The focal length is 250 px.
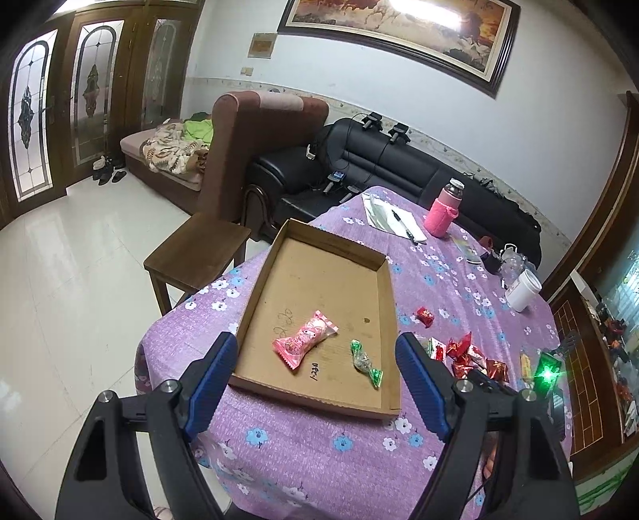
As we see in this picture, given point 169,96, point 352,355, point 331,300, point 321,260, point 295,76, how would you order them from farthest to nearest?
1. point 169,96
2. point 295,76
3. point 321,260
4. point 331,300
5. point 352,355

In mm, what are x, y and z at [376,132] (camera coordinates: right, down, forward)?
(428, -981, 1537)

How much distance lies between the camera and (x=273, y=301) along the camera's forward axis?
340 millimetres

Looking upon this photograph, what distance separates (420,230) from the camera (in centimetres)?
67.4

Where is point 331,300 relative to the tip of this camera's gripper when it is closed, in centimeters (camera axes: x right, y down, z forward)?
(2.3, 1.4, 24.7)

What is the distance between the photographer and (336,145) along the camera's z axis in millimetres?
1567

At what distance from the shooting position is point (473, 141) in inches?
52.14

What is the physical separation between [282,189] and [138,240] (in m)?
1.023

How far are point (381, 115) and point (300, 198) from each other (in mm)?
952

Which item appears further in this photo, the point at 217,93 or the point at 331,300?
the point at 217,93

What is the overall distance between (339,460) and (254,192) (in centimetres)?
146.8

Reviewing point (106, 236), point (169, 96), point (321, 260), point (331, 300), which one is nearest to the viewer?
point (331, 300)

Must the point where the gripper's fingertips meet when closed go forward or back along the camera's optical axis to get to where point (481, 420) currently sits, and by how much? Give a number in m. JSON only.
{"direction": "back", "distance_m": 0.075}

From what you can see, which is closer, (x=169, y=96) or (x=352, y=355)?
(x=352, y=355)

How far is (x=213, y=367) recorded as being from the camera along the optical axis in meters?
0.090

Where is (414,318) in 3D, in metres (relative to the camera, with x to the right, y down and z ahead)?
(0.175, 0.089, 0.414)

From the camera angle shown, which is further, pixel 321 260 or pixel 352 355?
pixel 321 260

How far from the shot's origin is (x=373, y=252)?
45.6cm

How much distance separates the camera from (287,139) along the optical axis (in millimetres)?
1481

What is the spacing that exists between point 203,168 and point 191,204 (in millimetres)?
311

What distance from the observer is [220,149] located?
1169 millimetres

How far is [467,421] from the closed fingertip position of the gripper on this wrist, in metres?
0.089

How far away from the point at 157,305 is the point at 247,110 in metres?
1.106

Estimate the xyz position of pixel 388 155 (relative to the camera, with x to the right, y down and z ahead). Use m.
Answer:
(0.475, -0.760, 1.470)

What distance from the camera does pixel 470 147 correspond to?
136.2 centimetres

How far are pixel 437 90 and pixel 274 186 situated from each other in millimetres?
1366

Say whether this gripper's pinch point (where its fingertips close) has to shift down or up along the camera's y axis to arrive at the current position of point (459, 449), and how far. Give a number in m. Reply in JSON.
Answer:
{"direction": "down", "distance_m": 0.017}
